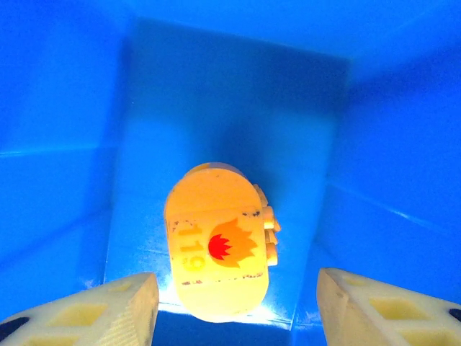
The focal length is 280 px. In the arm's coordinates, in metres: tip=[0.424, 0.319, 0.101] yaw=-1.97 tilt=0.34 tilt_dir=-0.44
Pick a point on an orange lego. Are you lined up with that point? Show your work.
Orange lego: pixel (223, 225)
Spot straight below the gripper: (236, 262)
Error right in the image: about -0.005 m
Error up in the image: about 0.015 m
Image right, in the arm's axes = (cos(yaw), sin(yaw)) = (cos(-1.97), sin(-1.97)) = (-0.389, -0.921)
Image up, in the arm's axes = (-sin(yaw), cos(yaw)) = (0.921, -0.389)
Move = error right * image right + error up * image up = -0.005 * (-0.389, -0.921) + 0.015 * (0.921, -0.389) = (0.016, -0.001) m
Goal = tip + move = (0.424, 0.319) + (0.016, -0.001) = (0.440, 0.318) m
Distance to move = sqrt(0.016^2 + (-0.001)^2) = 0.016 m
Lined up (within 0.02 m)? 0.016 < 0.02, so yes
